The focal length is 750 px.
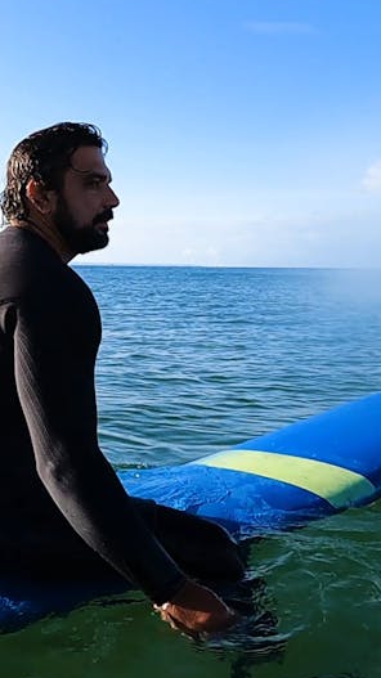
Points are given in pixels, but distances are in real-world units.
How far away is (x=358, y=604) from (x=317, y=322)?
69.9ft

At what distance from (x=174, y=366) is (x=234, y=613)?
9873 millimetres

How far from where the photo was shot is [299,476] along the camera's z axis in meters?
4.85

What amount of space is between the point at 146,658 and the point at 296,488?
6.02ft

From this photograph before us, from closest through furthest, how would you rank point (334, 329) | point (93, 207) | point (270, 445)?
1. point (93, 207)
2. point (270, 445)
3. point (334, 329)

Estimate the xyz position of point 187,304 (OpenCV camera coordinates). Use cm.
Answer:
(-16, -166, 3573)

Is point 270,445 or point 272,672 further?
point 270,445

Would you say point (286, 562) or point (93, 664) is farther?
point (286, 562)

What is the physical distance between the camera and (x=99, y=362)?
512 inches

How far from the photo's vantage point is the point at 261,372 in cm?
1218

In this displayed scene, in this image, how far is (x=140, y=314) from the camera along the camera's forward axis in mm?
27233

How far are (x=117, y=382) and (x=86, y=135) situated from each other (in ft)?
27.0

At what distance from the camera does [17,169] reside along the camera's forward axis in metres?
2.46

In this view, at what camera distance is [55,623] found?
127 inches

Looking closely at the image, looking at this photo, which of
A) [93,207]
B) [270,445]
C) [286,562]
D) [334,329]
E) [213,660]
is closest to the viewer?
[93,207]

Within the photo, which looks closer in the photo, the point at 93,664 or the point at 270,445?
the point at 93,664

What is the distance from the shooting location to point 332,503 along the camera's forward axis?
457 cm

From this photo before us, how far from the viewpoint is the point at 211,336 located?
1862 centimetres

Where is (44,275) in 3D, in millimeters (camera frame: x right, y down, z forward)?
(-438, -189, 2226)

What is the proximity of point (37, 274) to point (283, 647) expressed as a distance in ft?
6.25

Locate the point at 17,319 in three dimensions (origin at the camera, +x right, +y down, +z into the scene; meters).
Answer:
(-0.51, -0.06, 2.20)

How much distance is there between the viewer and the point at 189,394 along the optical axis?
983cm

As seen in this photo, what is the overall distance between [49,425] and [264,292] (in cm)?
5394
